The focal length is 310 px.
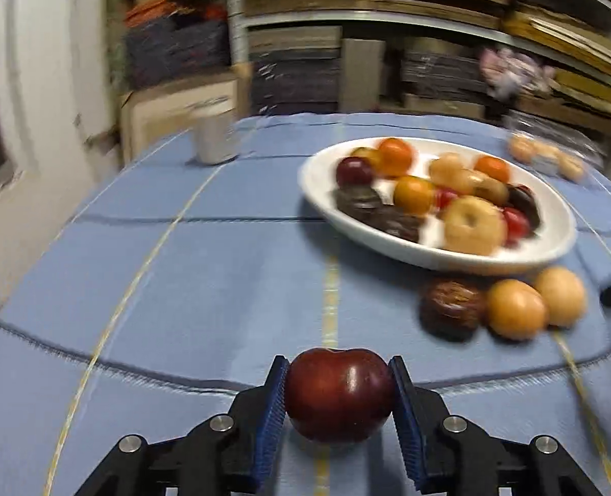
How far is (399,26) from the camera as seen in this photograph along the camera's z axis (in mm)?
1070

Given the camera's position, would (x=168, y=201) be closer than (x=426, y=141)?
Yes

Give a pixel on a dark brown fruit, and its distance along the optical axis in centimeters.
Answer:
(451,306), 15.5 centimeters

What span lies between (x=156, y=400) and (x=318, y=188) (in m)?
0.200

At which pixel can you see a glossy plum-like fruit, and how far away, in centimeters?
(339,394), 9.5 centimeters

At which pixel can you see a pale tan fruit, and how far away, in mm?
(560,295), 148 mm

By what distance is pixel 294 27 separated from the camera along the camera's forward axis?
1.096 metres

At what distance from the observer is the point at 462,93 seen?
1.132 m

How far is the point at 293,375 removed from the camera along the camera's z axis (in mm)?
106

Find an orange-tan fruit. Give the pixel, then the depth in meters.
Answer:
(515,309), 0.145 meters

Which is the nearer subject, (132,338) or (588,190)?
(132,338)

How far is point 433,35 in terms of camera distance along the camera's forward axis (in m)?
1.069

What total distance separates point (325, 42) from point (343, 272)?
1273mm

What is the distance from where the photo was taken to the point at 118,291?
216mm

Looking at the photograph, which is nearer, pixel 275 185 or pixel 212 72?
pixel 275 185

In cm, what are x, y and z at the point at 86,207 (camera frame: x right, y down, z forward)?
(-28.5, -6.1, 33.2)

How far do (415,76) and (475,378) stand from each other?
1.337m

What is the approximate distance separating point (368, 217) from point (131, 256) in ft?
0.672

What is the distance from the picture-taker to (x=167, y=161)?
442mm

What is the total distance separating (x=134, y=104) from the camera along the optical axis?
1.212 metres

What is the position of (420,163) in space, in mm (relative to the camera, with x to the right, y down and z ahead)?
(135, -105, 352)

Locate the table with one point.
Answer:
[216,264]
